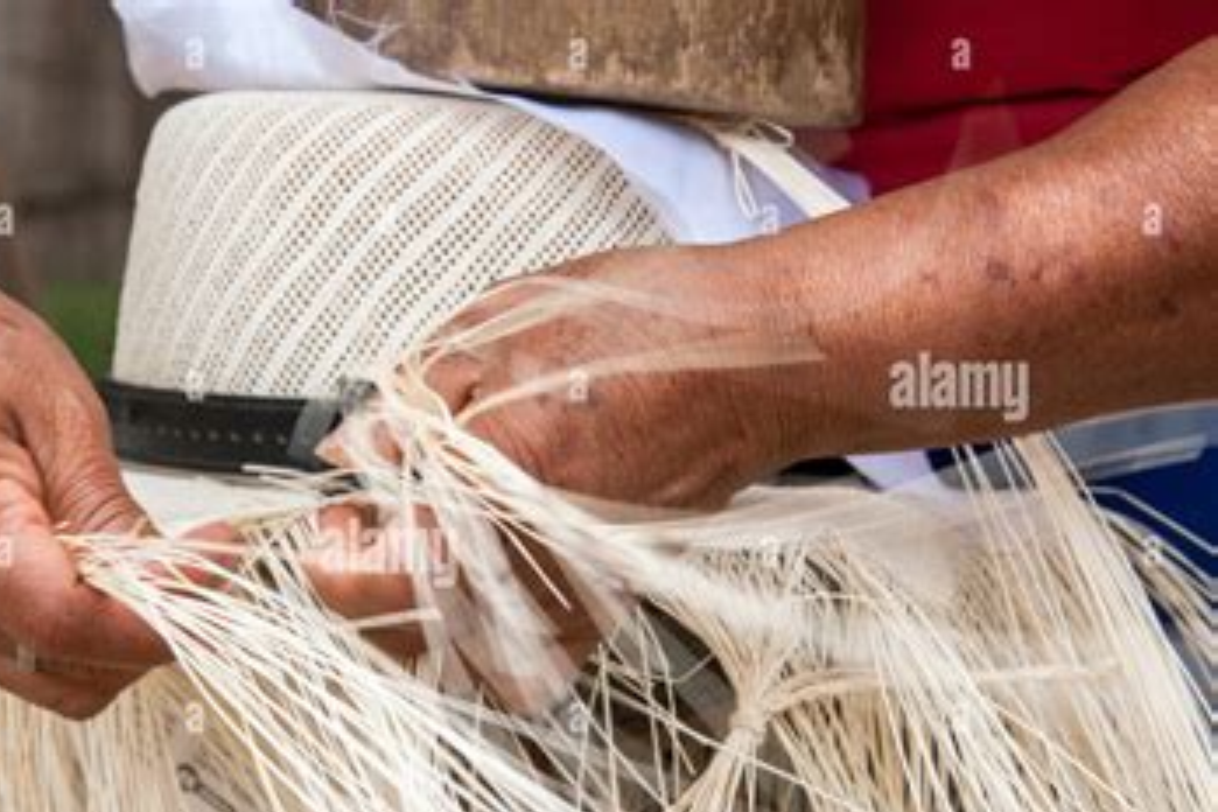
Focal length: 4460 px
The black belt appears at a camera distance of 1.52 metres.
